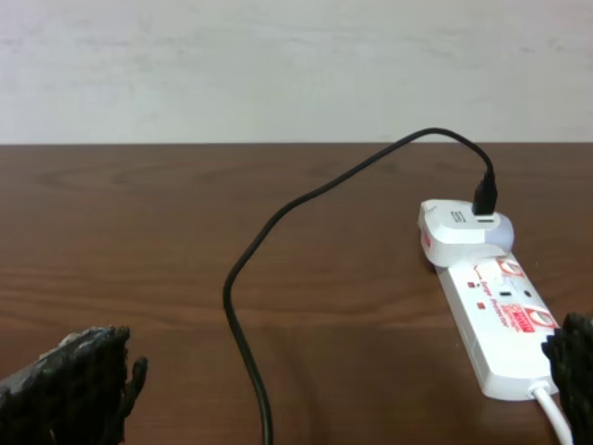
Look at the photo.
If they were matching objects, which would take up more pixels in this wrist-camera shot, the charger or the socket?
(A) the socket
(B) the charger
A

Scanning this photo from top to bottom, which do you reach first, the white adapter or the socket?
(A) the white adapter
(B) the socket
A

If the image is rotated 180 degrees, which side of the white adapter does the charger end up on: left or right?
(A) left
(B) right
B

If the gripper drifted off the charger and ended up over the socket, which way did it drift, left or right?
(A) left
(B) right
B

If the white adapter were shoved to the left across the picture, would it head toward the edge or the middle?
(A) the edge
(B) the middle
B

